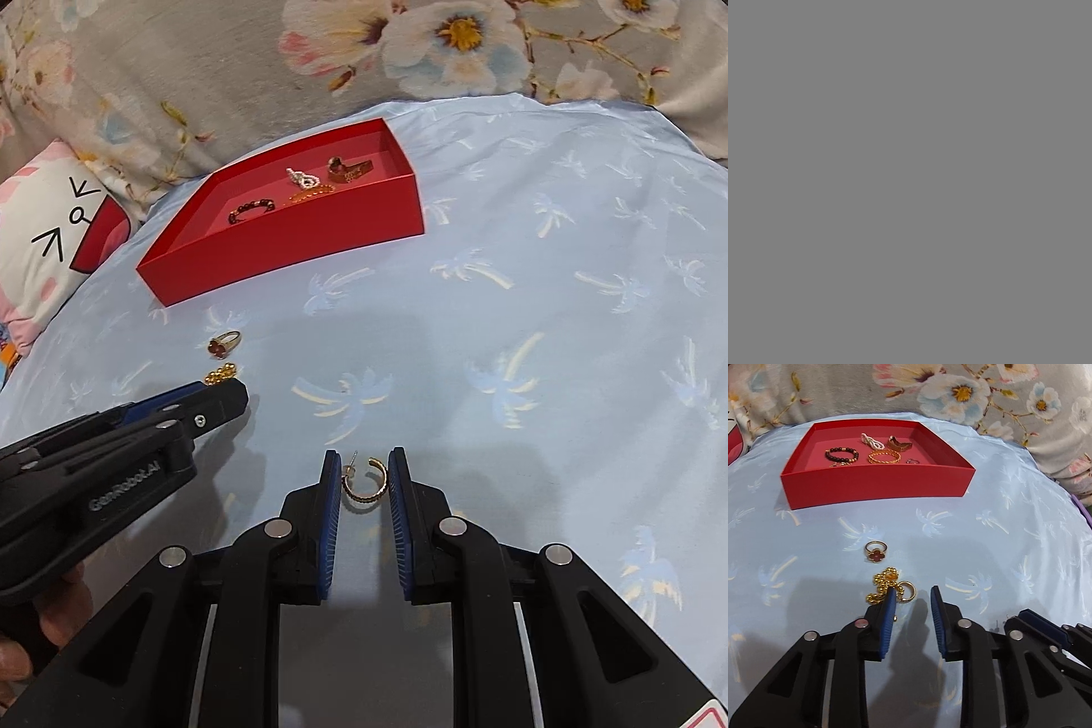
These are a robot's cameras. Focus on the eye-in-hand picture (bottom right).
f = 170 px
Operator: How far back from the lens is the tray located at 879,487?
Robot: About 189 millimetres from the camera.
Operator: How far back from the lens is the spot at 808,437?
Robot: About 228 millimetres from the camera.
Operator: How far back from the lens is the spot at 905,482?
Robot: About 195 millimetres from the camera.
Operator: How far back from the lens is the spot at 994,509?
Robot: About 244 millimetres from the camera.
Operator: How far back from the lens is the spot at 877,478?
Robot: About 178 millimetres from the camera.
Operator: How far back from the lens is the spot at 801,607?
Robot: About 110 millimetres from the camera.
